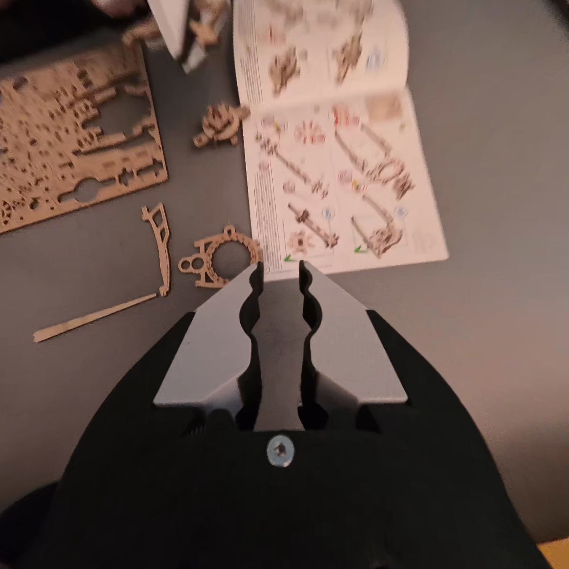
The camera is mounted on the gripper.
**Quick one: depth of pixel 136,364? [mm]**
~74 millimeters

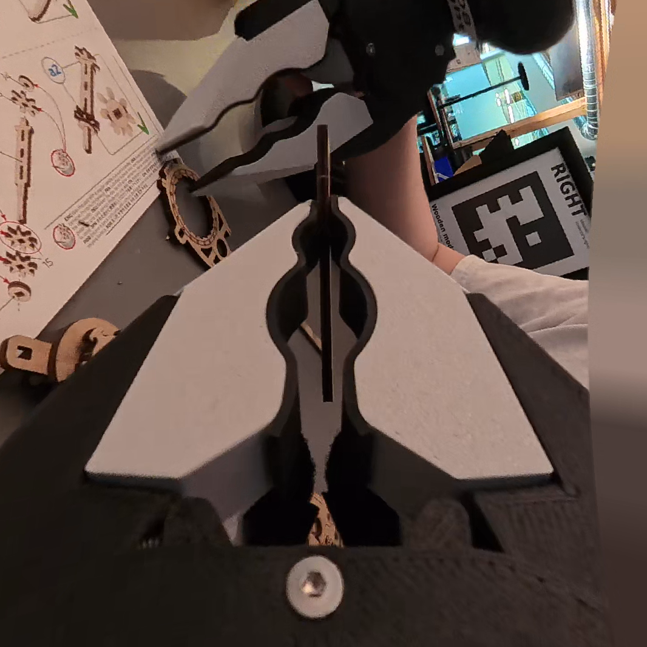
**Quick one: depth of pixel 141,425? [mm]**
~75 millimeters

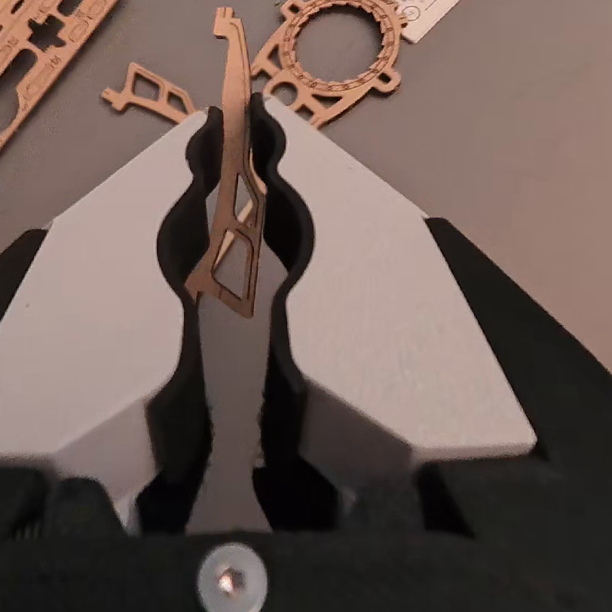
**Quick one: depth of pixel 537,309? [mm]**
~87 millimeters

